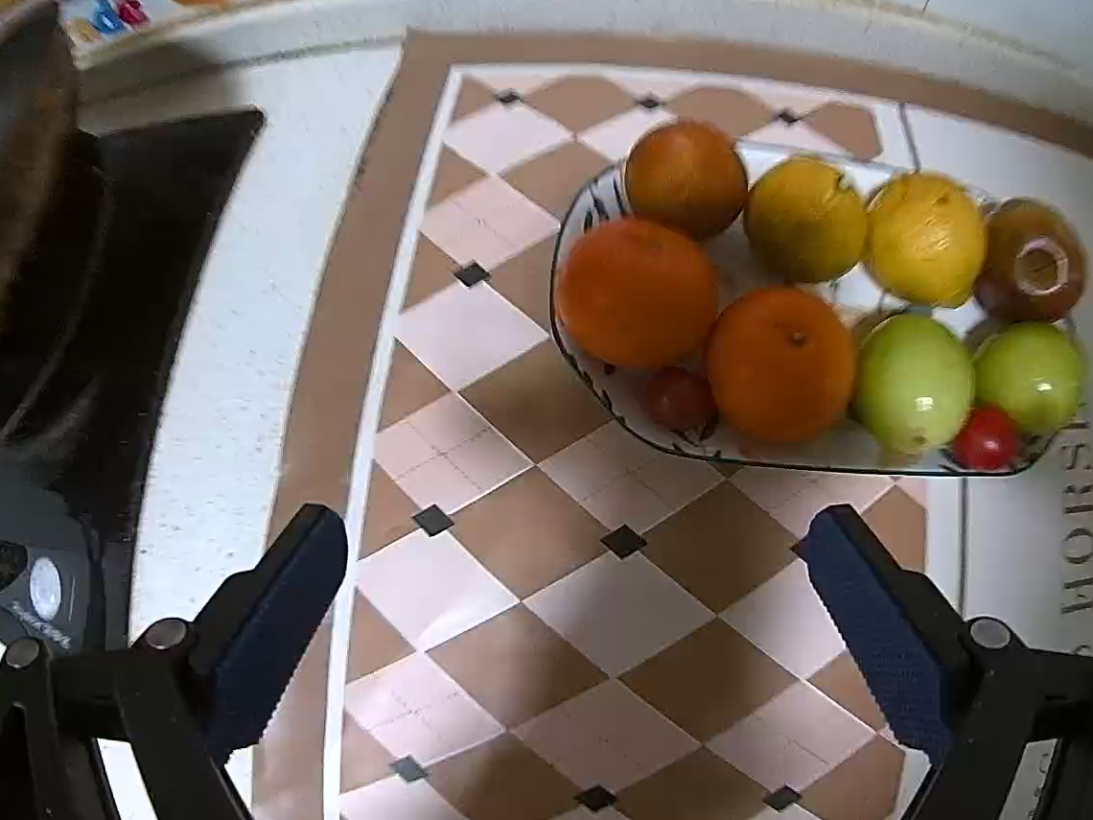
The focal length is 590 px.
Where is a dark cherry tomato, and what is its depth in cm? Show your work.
Pixel: (681, 397)
Endpoints: (644, 398), (713, 398)
Size in pixels = 713 − 644 = 69 px
Physical size ≈ 2.7 cm
Depth = focal length × physical size / size in pixels = 590 × 2.7 / 69 = 23.1 cm
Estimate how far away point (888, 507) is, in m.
0.23
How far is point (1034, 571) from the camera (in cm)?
21.4
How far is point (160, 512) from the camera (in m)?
0.25
